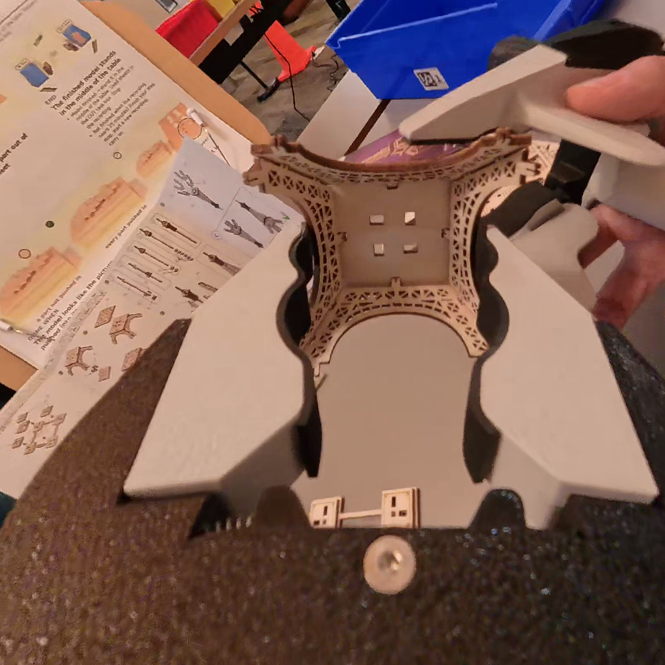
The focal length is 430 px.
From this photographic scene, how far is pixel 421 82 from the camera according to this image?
0.465 m

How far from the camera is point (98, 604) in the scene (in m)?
0.060

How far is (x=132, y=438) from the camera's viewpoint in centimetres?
7.7

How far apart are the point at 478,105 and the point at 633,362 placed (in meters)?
0.080

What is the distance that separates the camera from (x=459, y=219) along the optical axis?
0.419ft

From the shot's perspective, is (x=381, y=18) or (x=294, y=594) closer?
(x=294, y=594)

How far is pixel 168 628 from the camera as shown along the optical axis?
2.09 inches

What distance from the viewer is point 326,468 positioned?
0.334m

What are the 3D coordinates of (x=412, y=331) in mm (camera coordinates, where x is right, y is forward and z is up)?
(67, 338, 3)

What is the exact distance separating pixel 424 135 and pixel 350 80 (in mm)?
662

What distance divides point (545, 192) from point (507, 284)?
100mm

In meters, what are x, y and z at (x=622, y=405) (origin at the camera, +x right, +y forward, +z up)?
(0.051, 0.070, -0.012)

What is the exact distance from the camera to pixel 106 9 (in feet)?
1.328

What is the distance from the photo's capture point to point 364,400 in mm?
339

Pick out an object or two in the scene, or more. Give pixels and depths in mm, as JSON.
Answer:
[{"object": "open booklet", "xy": [214, 232], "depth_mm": 422}]

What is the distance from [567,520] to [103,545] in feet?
0.207
